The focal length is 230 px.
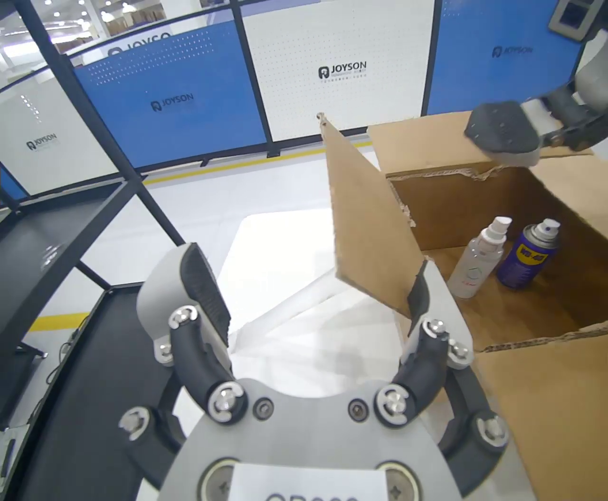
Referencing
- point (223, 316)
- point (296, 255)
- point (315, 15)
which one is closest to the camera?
point (223, 316)

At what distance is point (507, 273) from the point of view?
32.0 cm

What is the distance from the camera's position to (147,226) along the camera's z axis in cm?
174.2

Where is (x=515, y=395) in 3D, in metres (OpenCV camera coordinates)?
(0.118, 0.083, 0.119)

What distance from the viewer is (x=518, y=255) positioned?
11.58 inches

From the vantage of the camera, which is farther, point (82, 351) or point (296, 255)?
point (82, 351)

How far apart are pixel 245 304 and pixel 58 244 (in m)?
0.314

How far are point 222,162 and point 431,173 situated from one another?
252.9 centimetres

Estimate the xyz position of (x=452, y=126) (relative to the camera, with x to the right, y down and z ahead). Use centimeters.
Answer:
(21.8, -18.8, 33.1)

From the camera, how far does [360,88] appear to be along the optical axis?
1.903m

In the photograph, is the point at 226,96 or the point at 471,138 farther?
the point at 226,96

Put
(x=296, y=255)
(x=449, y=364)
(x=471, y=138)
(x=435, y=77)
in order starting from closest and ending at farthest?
(x=449, y=364) < (x=471, y=138) < (x=296, y=255) < (x=435, y=77)

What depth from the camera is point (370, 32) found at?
162.2 centimetres

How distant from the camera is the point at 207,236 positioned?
158.2cm

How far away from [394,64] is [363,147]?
677 millimetres

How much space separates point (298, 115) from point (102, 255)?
1.965 metres

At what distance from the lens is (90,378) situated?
0.541 meters

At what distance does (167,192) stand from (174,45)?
1205mm

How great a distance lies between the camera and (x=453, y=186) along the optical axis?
0.313 meters

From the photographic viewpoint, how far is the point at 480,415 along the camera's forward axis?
63 millimetres

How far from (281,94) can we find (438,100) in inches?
55.29

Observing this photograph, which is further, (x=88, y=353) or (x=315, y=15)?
(x=315, y=15)

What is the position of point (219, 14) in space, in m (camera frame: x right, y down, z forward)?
(-0.681, -1.791, 1.589)
